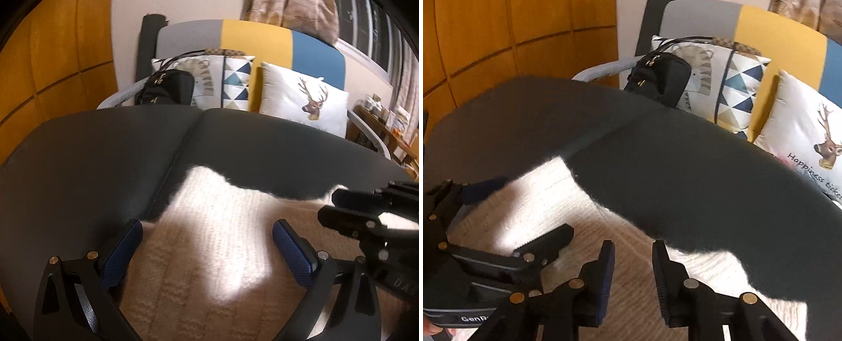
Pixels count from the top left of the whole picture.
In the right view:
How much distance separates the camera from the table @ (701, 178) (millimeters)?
229 mm.
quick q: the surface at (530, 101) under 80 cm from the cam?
Yes.
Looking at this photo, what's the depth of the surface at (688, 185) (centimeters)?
22.0 cm.
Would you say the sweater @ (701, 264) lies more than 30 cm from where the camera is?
No.
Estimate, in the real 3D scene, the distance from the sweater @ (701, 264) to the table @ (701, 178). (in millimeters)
113 mm.
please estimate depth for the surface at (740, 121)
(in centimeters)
61.6 cm.
